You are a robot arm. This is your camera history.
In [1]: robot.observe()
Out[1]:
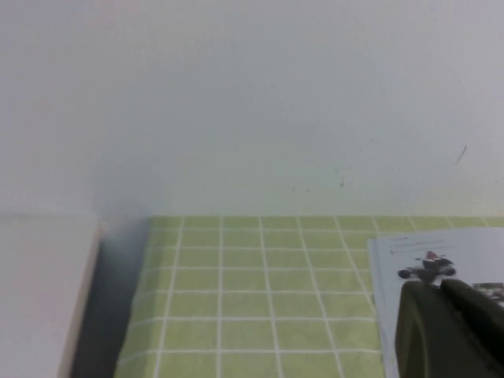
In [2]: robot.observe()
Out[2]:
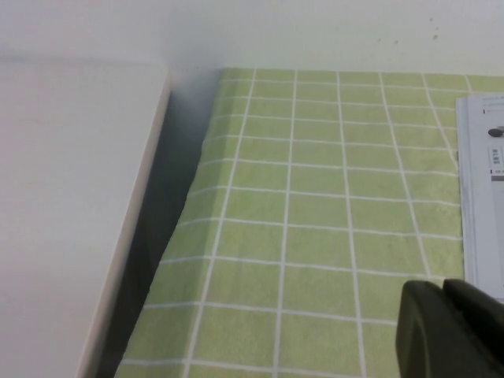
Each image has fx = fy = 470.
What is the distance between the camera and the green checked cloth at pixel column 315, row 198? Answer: 39.8 cm
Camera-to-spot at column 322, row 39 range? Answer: 56.1 cm
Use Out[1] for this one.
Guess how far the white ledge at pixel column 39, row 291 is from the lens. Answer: 49.0 cm
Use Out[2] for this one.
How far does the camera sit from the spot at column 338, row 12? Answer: 53.9 cm
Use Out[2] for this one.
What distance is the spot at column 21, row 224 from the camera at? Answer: 37.5 cm
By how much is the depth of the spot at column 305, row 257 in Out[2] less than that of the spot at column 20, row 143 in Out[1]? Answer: 21.8 cm
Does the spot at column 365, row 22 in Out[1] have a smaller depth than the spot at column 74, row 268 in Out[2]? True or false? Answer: false
